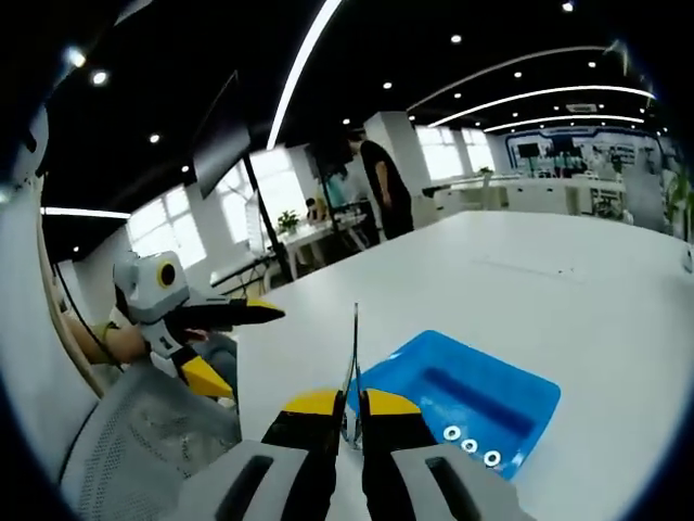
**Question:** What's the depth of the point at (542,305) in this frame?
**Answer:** ~262 mm

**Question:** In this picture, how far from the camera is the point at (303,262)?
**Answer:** ~3317 mm

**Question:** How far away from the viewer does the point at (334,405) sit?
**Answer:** ~83 mm

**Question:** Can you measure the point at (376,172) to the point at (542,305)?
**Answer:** ~1724 mm

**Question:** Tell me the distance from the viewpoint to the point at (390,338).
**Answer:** ~336 mm

